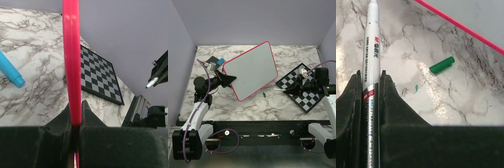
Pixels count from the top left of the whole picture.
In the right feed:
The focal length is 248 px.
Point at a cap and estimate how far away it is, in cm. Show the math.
Position in the image: (442, 64)
Edges: (431, 71), (454, 59)
Span in pixels = √((454 − 431)² + (71 − 59)²) = 26 px
Actual span ≈ 4.3 cm
Depth = focal length × actual span ÷ span in pixels = 248 × 4.3 ÷ 26 = 41.0 cm
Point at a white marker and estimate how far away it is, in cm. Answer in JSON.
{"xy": [369, 45], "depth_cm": 14.7}
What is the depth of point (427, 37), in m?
0.43
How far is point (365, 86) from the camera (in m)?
0.12
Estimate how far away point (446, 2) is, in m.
0.31
